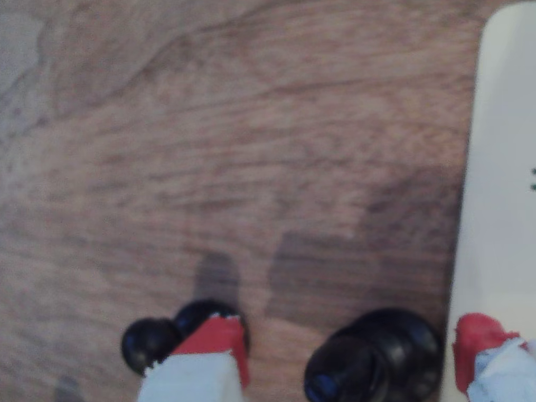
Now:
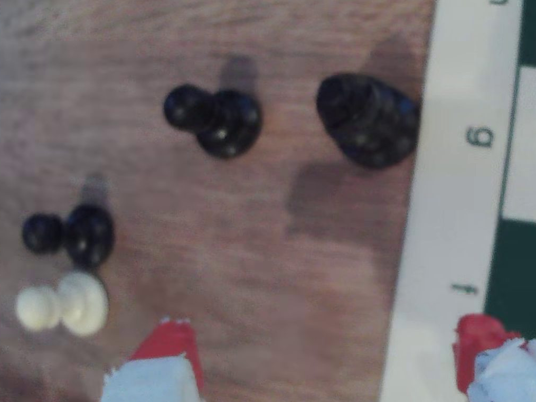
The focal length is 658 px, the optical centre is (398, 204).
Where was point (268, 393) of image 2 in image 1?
out of view
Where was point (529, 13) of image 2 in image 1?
out of view
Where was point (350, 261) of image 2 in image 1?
out of view
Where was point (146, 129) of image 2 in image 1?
[116, 334]
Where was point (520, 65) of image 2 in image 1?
out of view
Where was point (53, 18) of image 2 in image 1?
[7, 174]
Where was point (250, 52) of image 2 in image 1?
[229, 248]
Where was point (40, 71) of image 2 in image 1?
out of view
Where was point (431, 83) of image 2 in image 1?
[459, 300]
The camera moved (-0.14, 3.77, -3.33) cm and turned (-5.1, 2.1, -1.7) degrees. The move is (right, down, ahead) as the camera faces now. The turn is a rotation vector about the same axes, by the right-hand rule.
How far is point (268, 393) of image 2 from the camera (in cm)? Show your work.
In image 1: out of view, so can't triangulate
Depth by eye: about 16.3 cm
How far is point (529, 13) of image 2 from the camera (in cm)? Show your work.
In image 1: out of view, so can't triangulate
Depth by eye: about 15.6 cm
